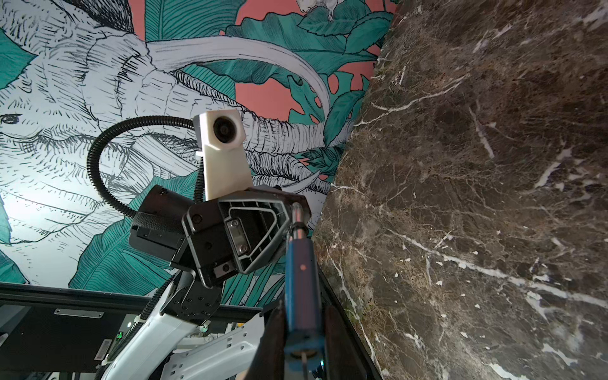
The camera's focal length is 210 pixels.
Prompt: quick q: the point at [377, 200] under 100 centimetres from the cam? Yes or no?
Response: yes

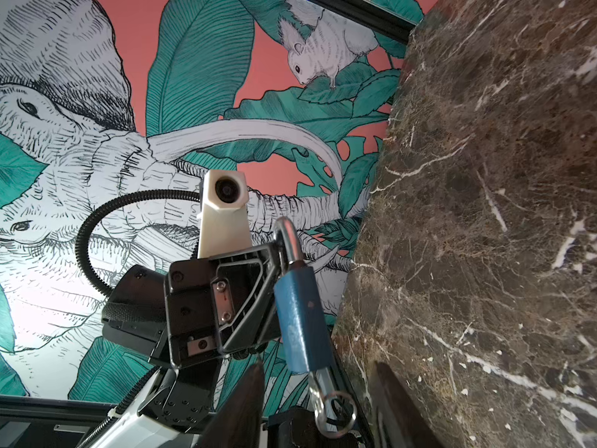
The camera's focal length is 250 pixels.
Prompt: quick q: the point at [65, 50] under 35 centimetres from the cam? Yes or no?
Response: no

